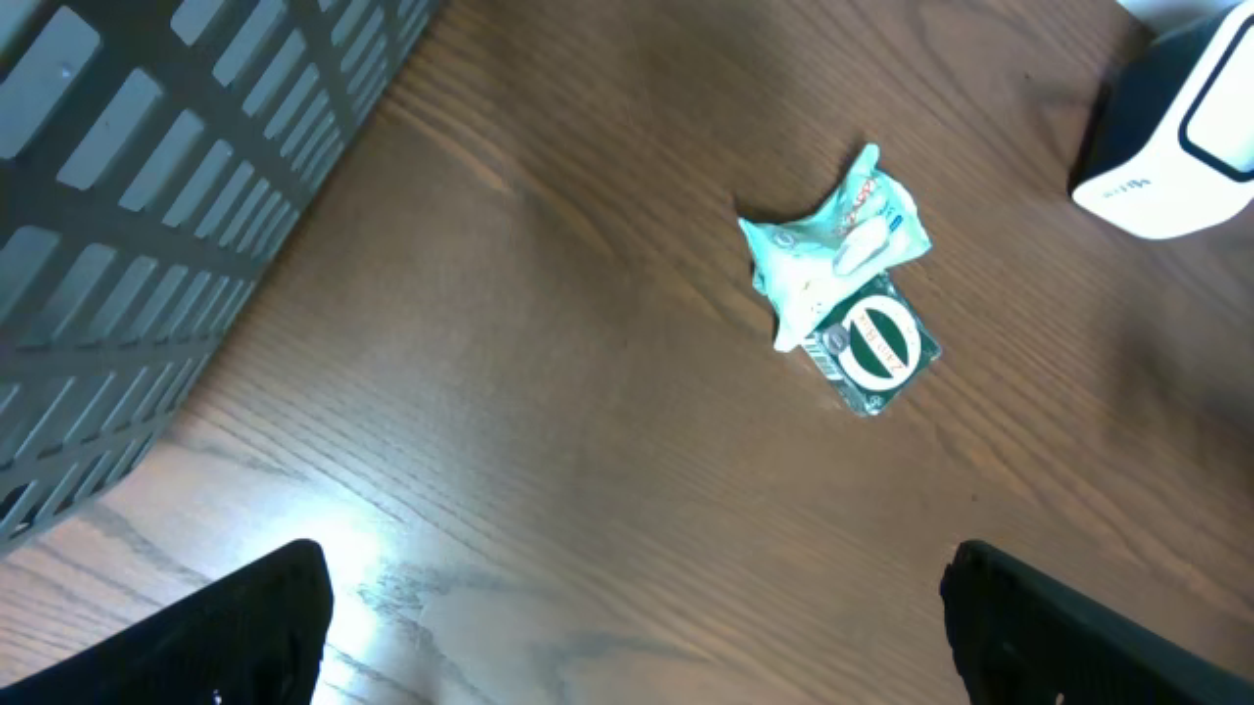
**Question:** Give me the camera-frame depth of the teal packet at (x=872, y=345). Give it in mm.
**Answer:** About 375 mm

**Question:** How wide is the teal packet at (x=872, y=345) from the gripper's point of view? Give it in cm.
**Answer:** About 7 cm

